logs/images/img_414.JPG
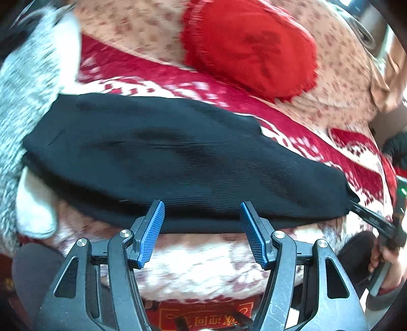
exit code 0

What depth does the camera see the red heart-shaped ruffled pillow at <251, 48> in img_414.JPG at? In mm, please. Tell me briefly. Estimated at 281 mm.
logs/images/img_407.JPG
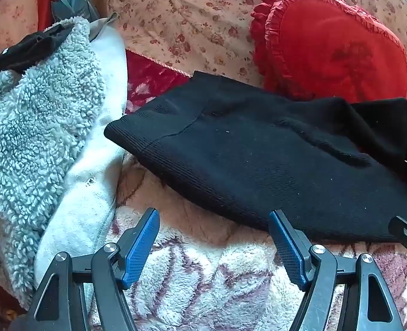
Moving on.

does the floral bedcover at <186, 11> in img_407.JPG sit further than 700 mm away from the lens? no
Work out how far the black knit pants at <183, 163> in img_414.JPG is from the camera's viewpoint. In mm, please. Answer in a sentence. It's 159 mm away.
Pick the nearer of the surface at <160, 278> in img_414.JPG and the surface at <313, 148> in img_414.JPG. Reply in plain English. The surface at <160, 278> in img_414.JPG, by the look of it.
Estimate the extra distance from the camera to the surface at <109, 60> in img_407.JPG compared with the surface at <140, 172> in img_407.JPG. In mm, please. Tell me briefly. About 61 mm.
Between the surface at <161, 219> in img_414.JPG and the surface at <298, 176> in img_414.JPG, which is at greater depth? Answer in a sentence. It would be the surface at <298, 176> in img_414.JPG.
